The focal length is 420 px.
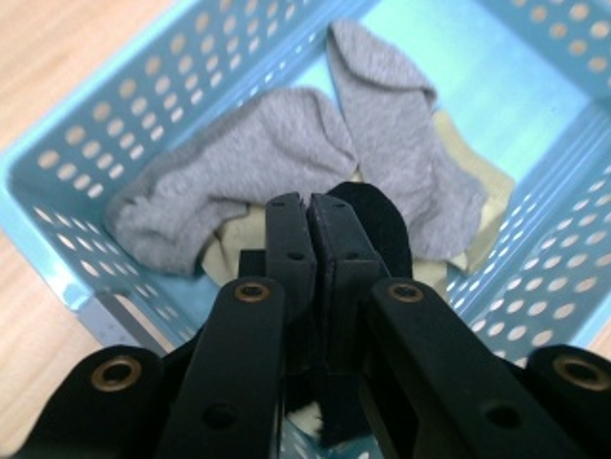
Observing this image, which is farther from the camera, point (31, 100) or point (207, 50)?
point (31, 100)

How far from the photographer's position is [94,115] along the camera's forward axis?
17.2cm

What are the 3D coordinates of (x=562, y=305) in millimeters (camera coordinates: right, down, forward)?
(109, 32, 184)

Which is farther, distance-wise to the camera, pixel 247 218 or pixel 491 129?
pixel 491 129

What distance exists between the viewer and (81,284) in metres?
0.15

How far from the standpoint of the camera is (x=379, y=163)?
0.786 feet

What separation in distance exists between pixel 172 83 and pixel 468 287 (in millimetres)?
197

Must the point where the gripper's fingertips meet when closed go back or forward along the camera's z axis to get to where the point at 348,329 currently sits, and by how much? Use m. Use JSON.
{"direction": "back", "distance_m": 0.024}

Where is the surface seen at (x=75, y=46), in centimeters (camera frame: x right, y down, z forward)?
(-14.5, -11.5, 24.9)

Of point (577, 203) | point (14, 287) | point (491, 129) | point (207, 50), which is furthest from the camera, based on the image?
point (491, 129)

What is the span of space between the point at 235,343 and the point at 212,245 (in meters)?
0.17

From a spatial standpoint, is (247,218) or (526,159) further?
(526,159)

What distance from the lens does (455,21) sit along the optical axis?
0.897 feet

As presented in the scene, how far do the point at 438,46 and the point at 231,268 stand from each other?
0.19 metres

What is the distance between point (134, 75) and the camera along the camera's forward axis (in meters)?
0.17

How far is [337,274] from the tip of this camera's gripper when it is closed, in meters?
0.03

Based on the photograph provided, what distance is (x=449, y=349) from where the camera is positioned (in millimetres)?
63

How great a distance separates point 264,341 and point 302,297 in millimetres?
25

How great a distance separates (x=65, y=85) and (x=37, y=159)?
10.9 cm

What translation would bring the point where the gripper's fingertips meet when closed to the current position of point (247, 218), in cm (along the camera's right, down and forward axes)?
(-3.6, -0.8, 12.3)

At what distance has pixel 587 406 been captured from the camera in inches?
2.21

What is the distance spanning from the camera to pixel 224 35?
0.675 feet

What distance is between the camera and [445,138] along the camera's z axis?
24.8 centimetres

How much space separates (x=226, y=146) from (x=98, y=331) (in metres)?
0.13

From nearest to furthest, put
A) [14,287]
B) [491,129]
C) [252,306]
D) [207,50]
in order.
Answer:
[252,306], [207,50], [14,287], [491,129]

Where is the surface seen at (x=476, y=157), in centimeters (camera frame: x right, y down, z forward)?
(10.0, -4.2, 25.1)

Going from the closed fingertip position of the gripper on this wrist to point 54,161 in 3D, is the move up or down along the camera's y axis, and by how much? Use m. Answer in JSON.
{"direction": "up", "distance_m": 0.031}
